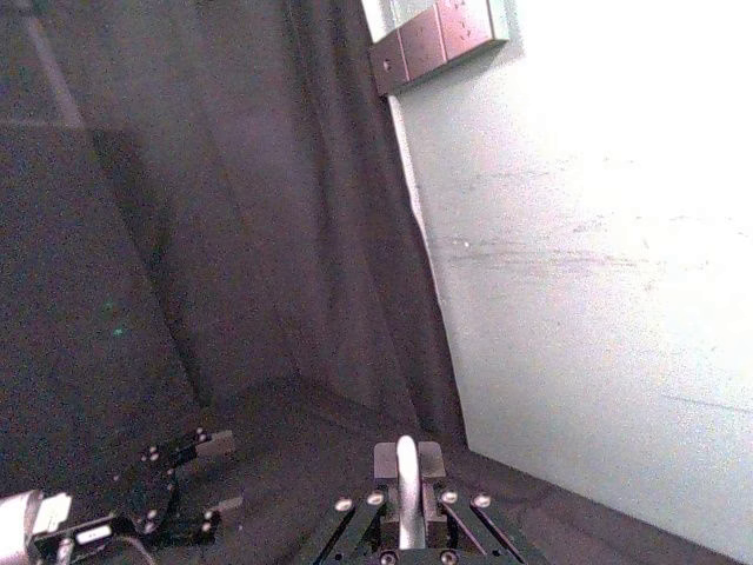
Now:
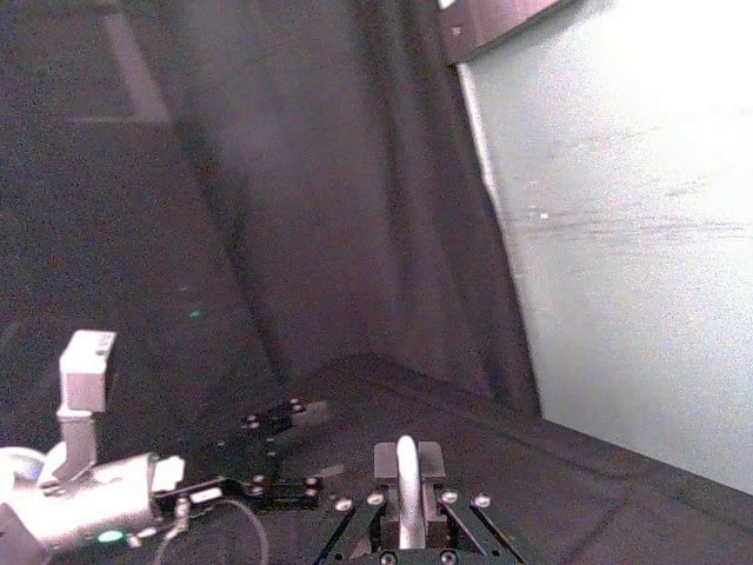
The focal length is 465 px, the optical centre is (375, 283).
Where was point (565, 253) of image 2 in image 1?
[486, 281]
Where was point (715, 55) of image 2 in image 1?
[612, 109]
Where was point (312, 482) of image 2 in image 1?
[208, 516]
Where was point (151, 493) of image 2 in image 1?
[29, 536]
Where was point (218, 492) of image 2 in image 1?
[107, 531]
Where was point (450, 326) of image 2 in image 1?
[376, 349]
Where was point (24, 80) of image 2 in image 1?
out of view
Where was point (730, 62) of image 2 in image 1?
[623, 116]
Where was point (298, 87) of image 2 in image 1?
[228, 105]
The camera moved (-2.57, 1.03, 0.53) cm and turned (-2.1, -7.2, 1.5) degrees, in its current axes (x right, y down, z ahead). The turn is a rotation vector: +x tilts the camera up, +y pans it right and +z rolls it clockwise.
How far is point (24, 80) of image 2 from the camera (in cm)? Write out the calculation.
Match in image 1: out of view, so can't triangulate
Depth ≈ 66.3 cm
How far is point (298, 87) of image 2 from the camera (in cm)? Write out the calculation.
Match in image 1: (228, 105)
Lens distortion: small
Without the rotation = (228, 105) rotated by (2.1, 7.2, -1.5) degrees = (284, 94)
Shift in x = 284 - 298 = -14 px
Pixels from centre = 284 - 375 = -91 px
Depth = (focal length * move right - pixels from centre * move ahead) / shift = (465 * (-2.57) - (-91) * 0.53) / (-14) = (-1195.05 - (-48.23)) / (-14) = -1146.82 / (-14) = 81.9 cm
